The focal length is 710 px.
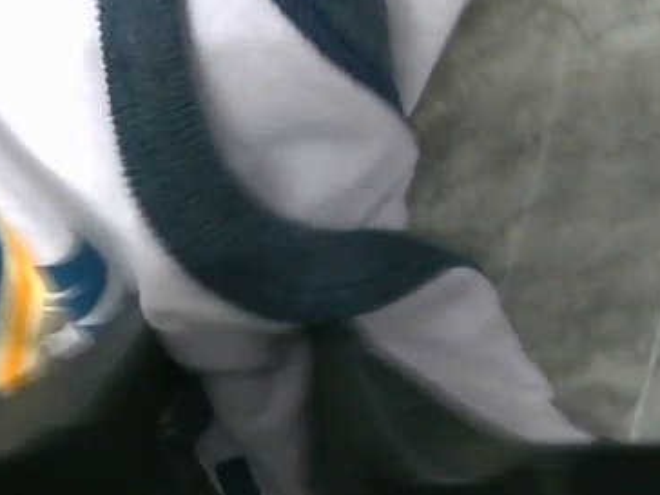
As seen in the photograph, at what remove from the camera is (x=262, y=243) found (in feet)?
0.36

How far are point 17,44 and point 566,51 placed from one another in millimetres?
114

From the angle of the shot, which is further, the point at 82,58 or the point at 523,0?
the point at 523,0

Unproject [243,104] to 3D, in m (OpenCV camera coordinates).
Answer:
(-0.013, -0.022, 0.106)

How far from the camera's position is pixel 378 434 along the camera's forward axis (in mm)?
77

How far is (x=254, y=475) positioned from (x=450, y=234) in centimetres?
6.9

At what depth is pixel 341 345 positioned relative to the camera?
0.11 meters

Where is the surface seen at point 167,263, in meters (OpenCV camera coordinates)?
(-0.025, 0.002, 0.107)

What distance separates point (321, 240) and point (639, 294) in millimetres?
91

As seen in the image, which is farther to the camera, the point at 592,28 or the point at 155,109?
the point at 592,28

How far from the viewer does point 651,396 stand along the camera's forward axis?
0.569 feet

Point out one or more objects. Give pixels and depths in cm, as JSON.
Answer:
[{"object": "cloth", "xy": [236, 91], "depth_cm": 10.6}]

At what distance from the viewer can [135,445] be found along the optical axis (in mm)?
107

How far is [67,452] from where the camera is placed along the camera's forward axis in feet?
0.24

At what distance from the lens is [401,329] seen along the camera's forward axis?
12.8 cm

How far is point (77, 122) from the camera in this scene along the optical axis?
0.356 ft

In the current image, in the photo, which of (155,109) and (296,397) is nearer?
(155,109)
